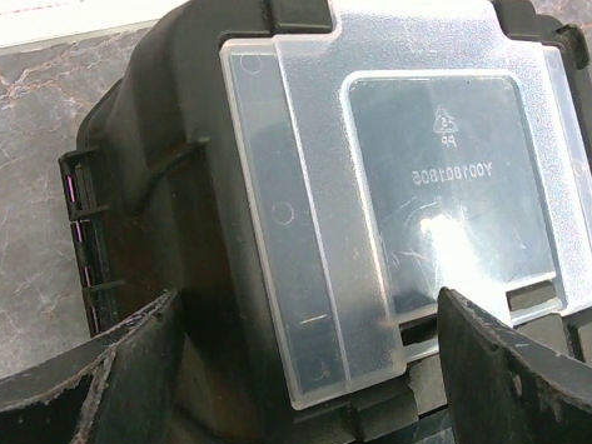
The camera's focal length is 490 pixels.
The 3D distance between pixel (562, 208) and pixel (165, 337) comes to 14 centimeters.
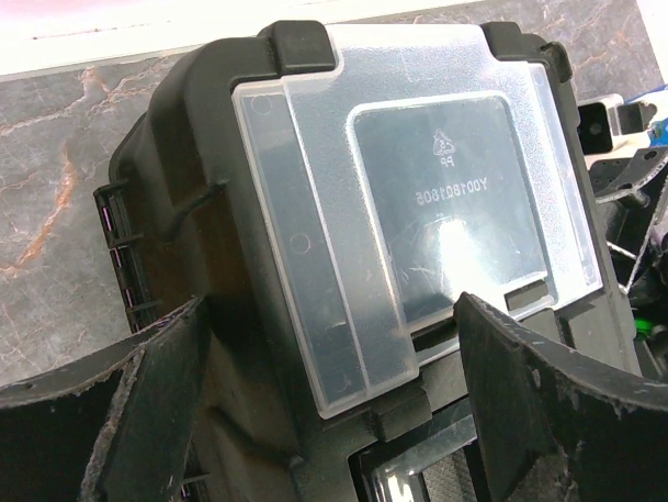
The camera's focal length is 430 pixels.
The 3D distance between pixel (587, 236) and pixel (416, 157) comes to 10 centimeters.
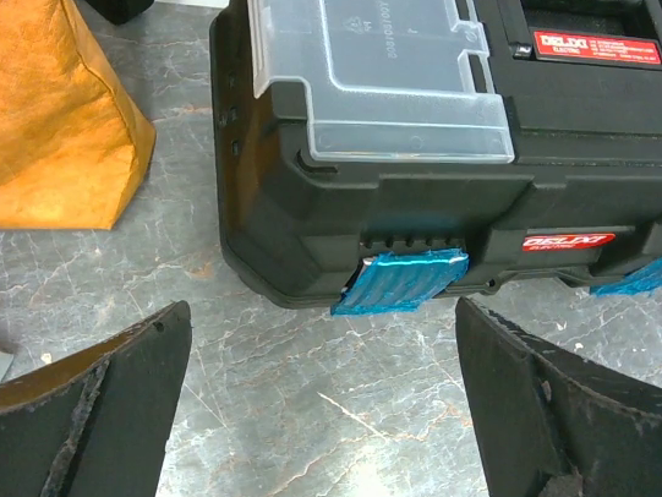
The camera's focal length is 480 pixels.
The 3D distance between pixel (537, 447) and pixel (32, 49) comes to 30 centimeters.
